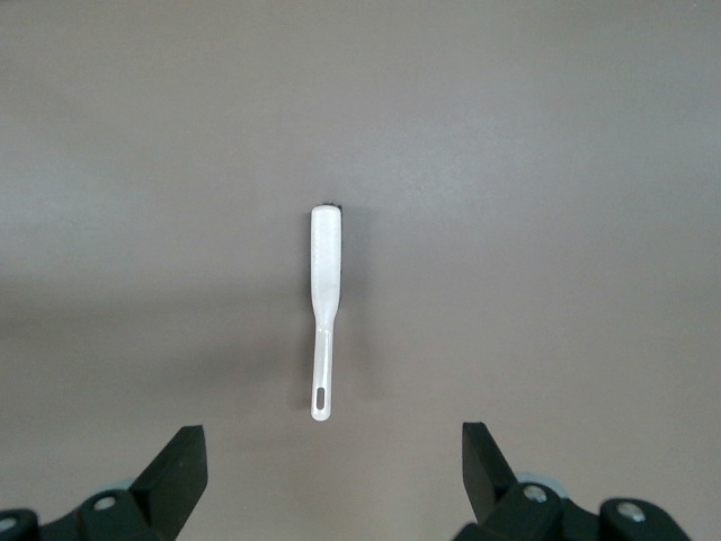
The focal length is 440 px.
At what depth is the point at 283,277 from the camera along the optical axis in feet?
2.02

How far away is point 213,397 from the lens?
63.2 cm

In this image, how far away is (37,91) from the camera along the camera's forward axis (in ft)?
1.88

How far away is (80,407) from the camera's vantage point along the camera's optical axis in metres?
0.63

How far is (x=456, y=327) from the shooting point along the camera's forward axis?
0.62 metres

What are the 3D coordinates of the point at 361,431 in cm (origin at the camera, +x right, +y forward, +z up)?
(-0.3, 64.0, -23.4)

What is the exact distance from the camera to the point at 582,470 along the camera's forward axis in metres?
0.65

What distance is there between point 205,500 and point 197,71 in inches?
24.17

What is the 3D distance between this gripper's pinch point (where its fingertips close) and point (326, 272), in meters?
0.40

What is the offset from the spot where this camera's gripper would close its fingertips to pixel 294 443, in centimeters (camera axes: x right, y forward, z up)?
(-9.0, 47.7, -19.3)

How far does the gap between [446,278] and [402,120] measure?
0.23 m

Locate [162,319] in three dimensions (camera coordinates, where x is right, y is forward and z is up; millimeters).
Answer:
(-286, 618, -67)

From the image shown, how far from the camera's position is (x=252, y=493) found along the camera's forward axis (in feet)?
2.13

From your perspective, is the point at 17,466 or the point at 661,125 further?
the point at 17,466

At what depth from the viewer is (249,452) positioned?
642 mm

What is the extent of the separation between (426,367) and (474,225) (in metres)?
0.21

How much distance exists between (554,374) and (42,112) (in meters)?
0.80

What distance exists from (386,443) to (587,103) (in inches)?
21.86

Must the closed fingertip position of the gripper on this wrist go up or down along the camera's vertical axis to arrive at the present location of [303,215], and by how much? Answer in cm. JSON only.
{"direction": "up", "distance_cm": 13.8}

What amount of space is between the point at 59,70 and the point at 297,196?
353mm

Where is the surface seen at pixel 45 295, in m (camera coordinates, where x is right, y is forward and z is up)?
(-0.450, 0.612, -0.033)

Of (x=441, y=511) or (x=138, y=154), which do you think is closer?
(x=138, y=154)

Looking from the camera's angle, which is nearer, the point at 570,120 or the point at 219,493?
the point at 570,120

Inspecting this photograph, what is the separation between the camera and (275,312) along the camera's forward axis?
24.38 inches

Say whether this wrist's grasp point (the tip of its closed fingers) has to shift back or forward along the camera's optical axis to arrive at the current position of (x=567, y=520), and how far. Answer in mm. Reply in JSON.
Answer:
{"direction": "back", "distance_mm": 64}
